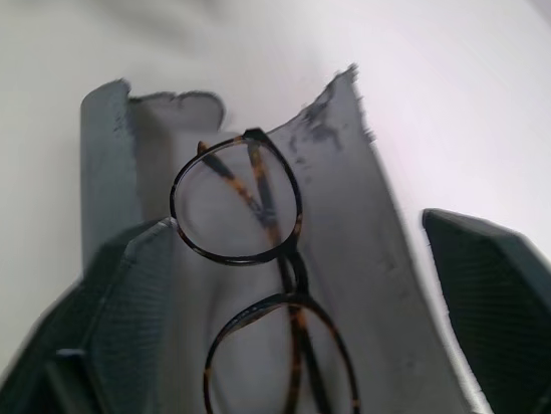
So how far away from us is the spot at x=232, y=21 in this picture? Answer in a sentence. From the viewpoint of this photo, the spot at x=232, y=21 is 23.0 centimeters away.
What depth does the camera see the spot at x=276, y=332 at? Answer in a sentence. From where the picture was taken, the spot at x=276, y=332 is about 14.8 centimeters away.
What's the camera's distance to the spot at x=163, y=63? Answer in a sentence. The spot at x=163, y=63 lies at roughly 19.5 centimeters from the camera.
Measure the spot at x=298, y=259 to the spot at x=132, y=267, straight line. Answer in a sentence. A straight line from the spot at x=298, y=259 to the spot at x=132, y=267 would be 10.2 centimeters long.
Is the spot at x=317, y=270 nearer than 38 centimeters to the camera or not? Yes.
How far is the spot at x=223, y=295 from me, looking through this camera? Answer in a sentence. From the viewpoint of this photo, the spot at x=223, y=295 is 14.8 centimeters away.
